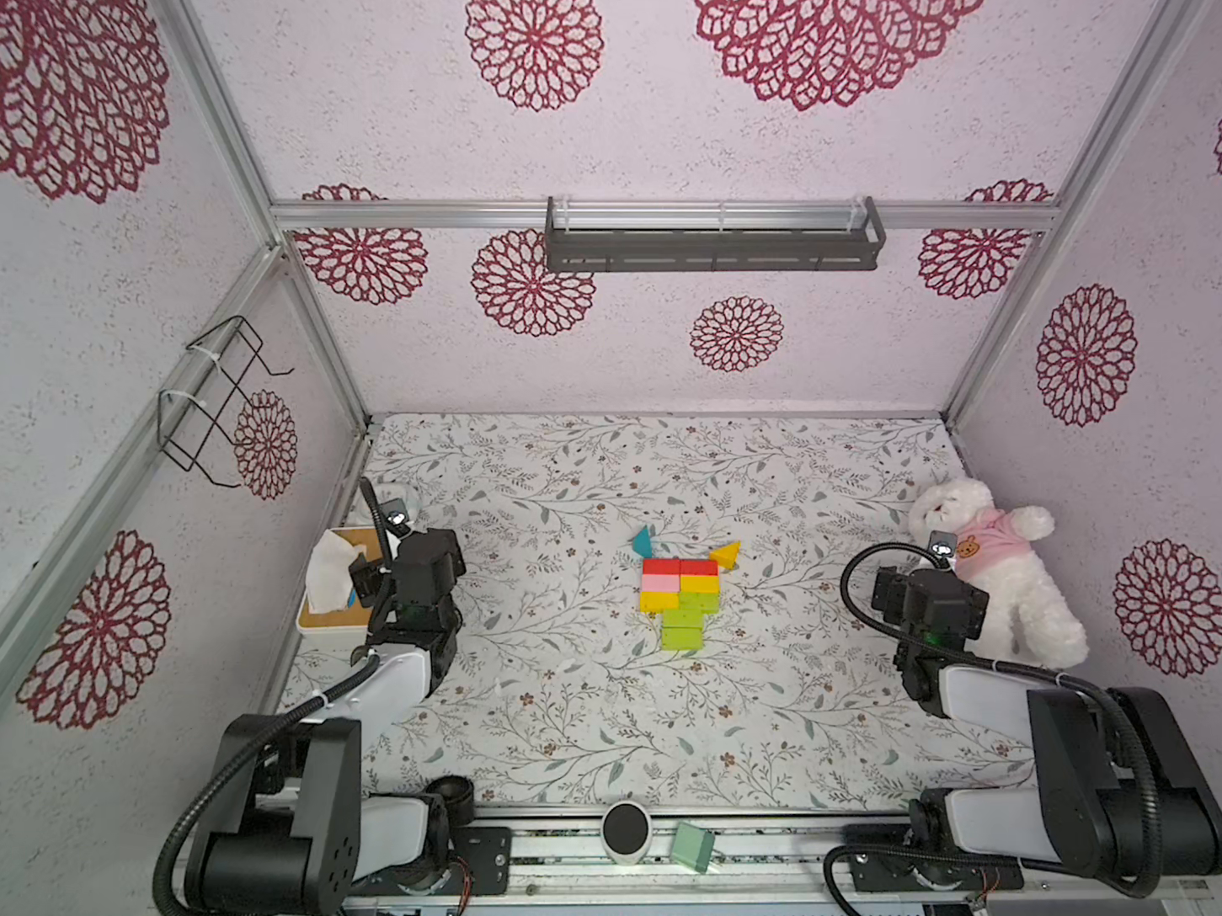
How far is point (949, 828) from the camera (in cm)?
65.3
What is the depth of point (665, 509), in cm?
109.9
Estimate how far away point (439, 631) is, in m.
0.703
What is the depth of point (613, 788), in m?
0.813
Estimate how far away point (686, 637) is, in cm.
94.1
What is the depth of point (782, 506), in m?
1.107
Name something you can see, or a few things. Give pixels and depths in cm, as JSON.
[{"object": "green block", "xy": [675, 616], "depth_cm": 95.2}, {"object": "green block", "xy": [675, 636], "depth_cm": 95.0}, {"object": "teal triangular block", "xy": [642, 542], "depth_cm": 103.8}, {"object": "pink block", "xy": [661, 581], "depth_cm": 99.1}, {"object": "yellow block", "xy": [650, 601], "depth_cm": 99.0}, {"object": "green block near bear", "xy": [707, 602], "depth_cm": 96.5}]
